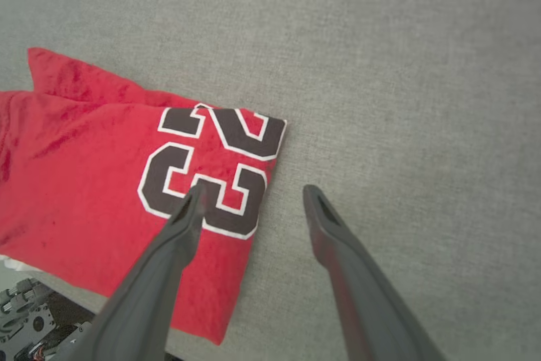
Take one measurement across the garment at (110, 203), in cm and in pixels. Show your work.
Actual size ≈ 14.7 cm
Endpoints: (85, 288), (144, 90)
Size in the image = √((144 - 85)² + (288 - 90)²) = 207 px
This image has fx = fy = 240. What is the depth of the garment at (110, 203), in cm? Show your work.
Distance = focal length · actual size / size in the image = 240 · 14.7 / 207 = 17.0 cm
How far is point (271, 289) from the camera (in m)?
0.16
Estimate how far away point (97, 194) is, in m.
0.16
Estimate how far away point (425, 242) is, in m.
0.15
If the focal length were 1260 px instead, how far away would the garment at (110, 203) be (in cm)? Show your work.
Distance = focal length · actual size / size in the image = 1260 · 14.7 / 207 = 89.5 cm
